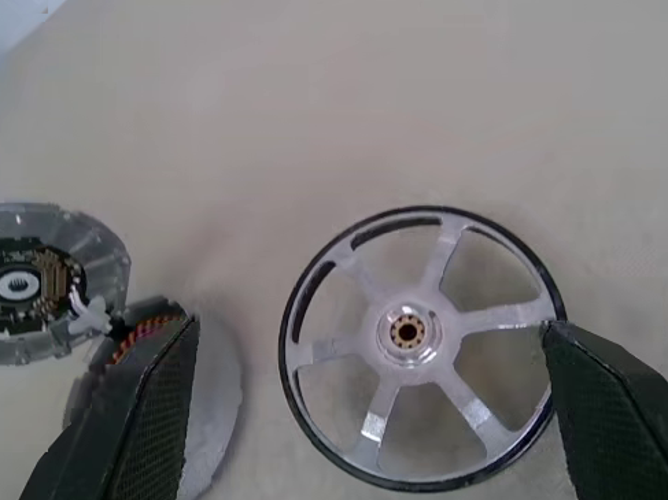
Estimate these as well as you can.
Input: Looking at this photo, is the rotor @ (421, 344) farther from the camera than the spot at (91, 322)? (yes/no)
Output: No.
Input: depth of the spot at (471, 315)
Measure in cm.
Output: Approximately 14.8 cm.
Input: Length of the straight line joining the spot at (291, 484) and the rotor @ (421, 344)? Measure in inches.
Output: Approximately 3.2 in.
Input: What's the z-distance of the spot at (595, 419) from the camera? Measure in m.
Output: Approximately 0.085 m.
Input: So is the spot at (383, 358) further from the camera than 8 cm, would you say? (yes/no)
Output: Yes.
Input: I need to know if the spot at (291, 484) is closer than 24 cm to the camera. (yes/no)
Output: Yes.
